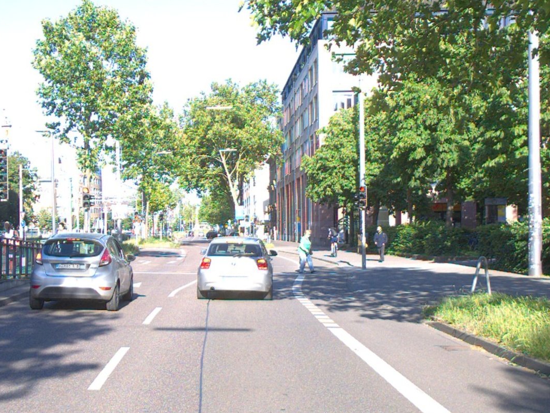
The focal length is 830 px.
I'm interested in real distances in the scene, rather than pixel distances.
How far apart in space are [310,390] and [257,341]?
3.80 metres

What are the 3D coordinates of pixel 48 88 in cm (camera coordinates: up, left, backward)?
(512, 1033, -3781)

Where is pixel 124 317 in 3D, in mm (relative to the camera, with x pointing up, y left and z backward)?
(-1906, 2724, -14886)

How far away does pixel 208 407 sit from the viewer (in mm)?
7288

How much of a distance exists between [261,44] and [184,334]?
4287mm

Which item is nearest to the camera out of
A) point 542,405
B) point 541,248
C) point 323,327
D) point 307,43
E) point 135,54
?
point 542,405

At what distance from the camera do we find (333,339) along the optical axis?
40.3 feet

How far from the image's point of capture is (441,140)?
39.4 m

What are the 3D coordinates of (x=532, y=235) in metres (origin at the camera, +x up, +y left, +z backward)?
(-0.86, -7.99, -26.35)

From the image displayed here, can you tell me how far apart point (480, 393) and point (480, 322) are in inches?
190

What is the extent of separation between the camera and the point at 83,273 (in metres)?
15.2

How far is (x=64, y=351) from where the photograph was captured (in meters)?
10.5

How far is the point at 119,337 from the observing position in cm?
1215

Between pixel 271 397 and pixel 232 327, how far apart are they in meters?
5.87

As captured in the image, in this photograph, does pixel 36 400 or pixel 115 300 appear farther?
pixel 115 300

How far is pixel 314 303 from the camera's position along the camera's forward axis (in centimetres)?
1878

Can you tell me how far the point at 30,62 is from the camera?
128 ft

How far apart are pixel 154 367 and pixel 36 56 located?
3207 cm

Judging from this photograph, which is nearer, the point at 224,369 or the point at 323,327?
the point at 224,369

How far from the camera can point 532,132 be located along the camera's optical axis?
26.5 meters

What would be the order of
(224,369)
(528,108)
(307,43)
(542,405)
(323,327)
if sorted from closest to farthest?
1. (542,405)
2. (224,369)
3. (307,43)
4. (323,327)
5. (528,108)

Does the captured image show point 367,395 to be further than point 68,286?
No

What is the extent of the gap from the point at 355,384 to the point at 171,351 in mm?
3078
